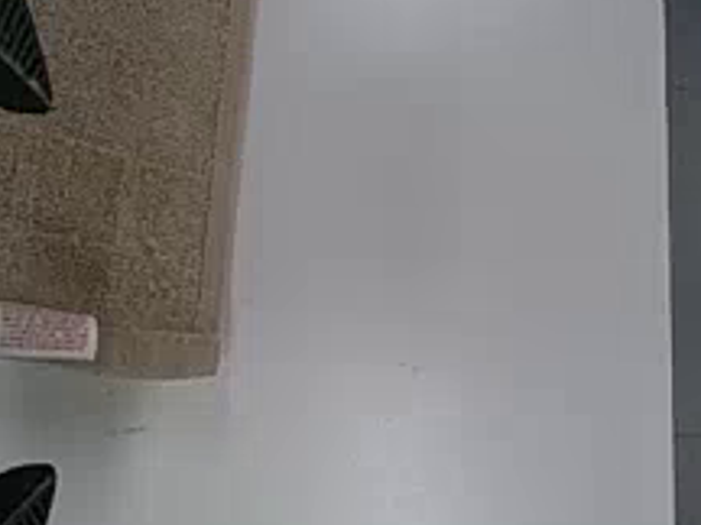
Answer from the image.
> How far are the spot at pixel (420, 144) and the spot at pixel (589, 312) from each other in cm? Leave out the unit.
11.7
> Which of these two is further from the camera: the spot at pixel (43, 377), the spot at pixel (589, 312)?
spot at pixel (589, 312)
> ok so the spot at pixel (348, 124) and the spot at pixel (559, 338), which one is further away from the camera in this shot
spot at pixel (559, 338)
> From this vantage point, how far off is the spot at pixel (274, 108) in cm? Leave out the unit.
26.0
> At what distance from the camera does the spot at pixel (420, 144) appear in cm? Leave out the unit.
29.2
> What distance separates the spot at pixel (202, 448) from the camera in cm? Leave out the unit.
23.3
